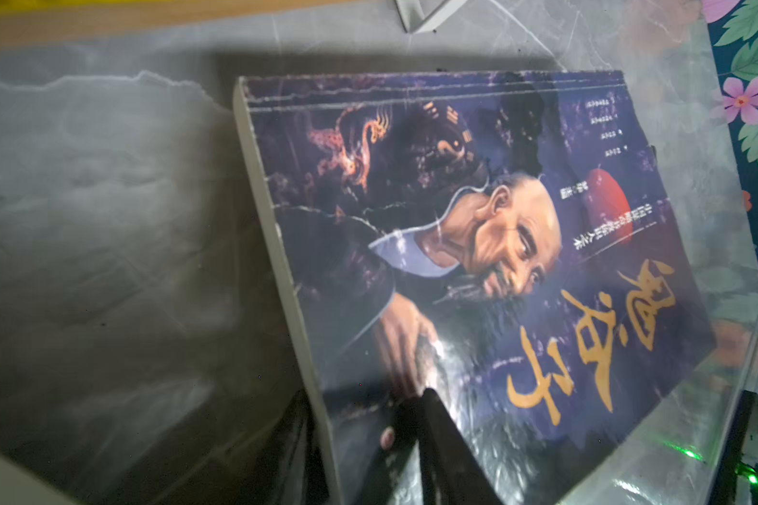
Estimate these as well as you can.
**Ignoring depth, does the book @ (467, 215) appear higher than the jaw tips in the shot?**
yes

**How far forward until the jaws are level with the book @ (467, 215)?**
around 39 mm

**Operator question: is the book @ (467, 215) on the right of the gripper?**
yes

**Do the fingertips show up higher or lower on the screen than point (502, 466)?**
higher

